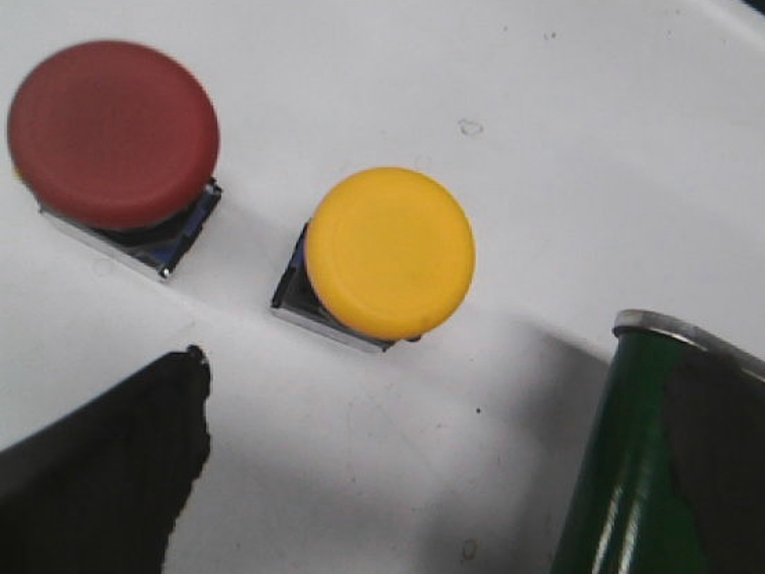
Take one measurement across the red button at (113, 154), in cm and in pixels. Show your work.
Actual size ≈ 3.8 cm
Opposite edges: (113, 42), (113, 228)
Size in the image = 228 - 42 = 186 px
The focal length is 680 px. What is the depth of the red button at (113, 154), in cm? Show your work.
Depth = focal length · actual size / size in the image = 680 · 3.8 / 186 = 13.9 cm
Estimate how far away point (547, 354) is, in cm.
23.7
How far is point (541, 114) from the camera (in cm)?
25.7
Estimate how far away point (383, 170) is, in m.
0.15
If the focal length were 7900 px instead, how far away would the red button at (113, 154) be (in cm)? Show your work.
Depth = focal length · actual size / size in the image = 7900 · 3.8 / 186 = 161.4 cm
